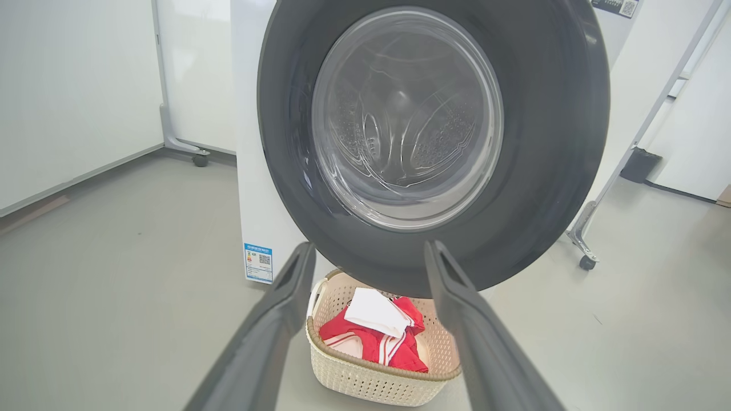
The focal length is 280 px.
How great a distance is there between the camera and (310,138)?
1.648 feet

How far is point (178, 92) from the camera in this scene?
39.87 inches

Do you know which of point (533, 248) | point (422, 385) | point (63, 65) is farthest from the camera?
point (63, 65)

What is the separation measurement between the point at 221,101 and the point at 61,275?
2.452 feet

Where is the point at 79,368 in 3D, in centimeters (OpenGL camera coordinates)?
(-43.5, -22.5, -39.3)

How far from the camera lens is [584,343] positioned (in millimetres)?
747

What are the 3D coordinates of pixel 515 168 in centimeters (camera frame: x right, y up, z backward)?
(16.9, 5.9, -31.5)

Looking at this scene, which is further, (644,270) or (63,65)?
(644,270)

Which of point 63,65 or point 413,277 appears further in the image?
point 63,65

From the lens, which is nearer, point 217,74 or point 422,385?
point 422,385

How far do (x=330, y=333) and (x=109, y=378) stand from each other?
344mm

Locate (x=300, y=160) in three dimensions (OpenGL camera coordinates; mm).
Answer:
(-122, 108, -509)

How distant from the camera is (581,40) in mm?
246

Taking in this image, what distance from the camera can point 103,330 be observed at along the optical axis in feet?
1.48

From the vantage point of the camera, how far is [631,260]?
4.021 ft

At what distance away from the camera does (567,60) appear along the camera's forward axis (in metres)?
0.26

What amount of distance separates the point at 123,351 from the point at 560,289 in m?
1.17

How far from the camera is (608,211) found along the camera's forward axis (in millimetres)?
1709

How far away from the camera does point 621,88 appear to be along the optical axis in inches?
35.21

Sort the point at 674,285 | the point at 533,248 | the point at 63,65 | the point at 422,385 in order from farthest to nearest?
the point at 674,285
the point at 63,65
the point at 422,385
the point at 533,248

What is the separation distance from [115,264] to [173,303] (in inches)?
6.20

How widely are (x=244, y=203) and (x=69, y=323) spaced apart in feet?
1.15

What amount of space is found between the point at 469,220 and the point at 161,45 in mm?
1198
